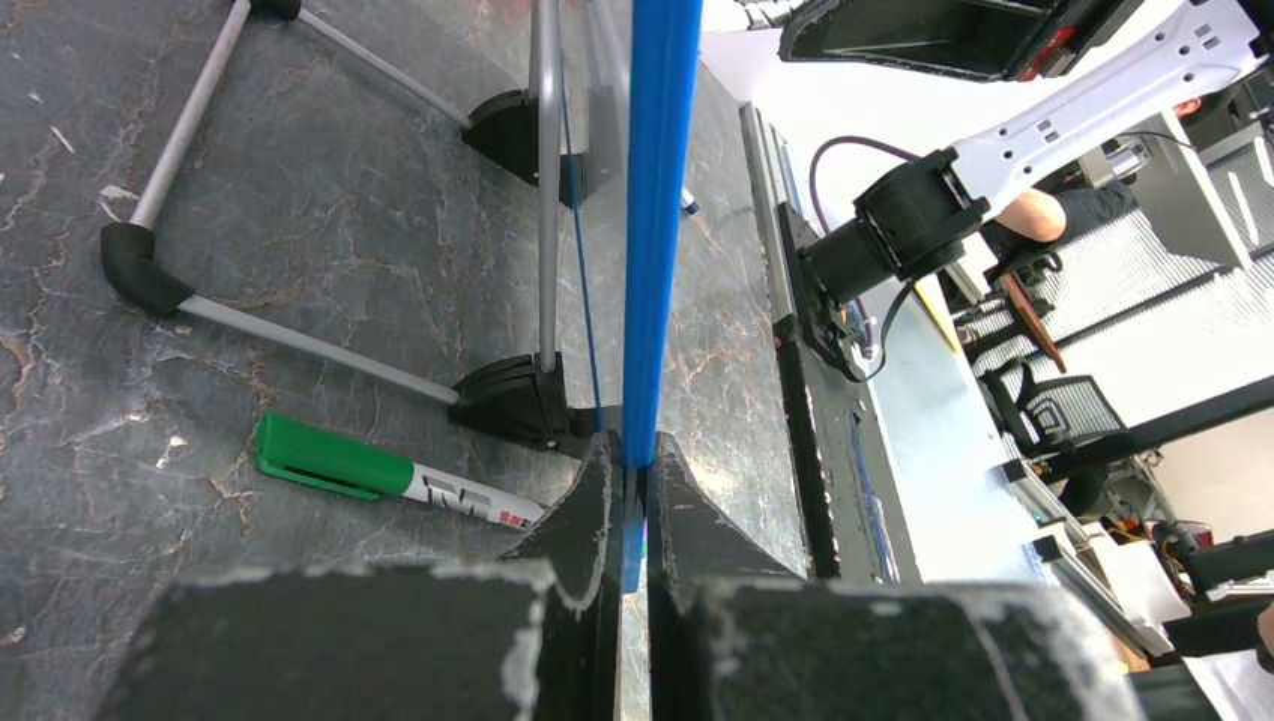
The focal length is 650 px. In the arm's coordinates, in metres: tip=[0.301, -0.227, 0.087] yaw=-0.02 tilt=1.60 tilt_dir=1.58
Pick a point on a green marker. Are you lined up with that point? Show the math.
Green marker: pixel (311, 457)
Spot straight below the gripper: (450, 560)
Gap right in the image ≈ -0.049 m
Gap up in the image ≈ 0.009 m
Image right, in the arm's axes = (cos(yaw), sin(yaw)) = (cos(-0.02), sin(-0.02)) = (1.000, -0.020)
Image up, in the arm's axes = (-sin(yaw), cos(yaw)) = (0.020, 1.000)
Move = gap right × image right + gap up × image up = -0.049 × (1.000, -0.020) + 0.009 × (0.020, 1.000) = (-0.049, 0.010) m
Target = tip + move = (0.301, -0.227) + (-0.049, 0.010) = (0.252, -0.217) m
Distance to move = √((-0.049)² + 0.010²) = 0.050 m
Lined up (within 0.02 m)? 0.050 ≥ 0.02, so no
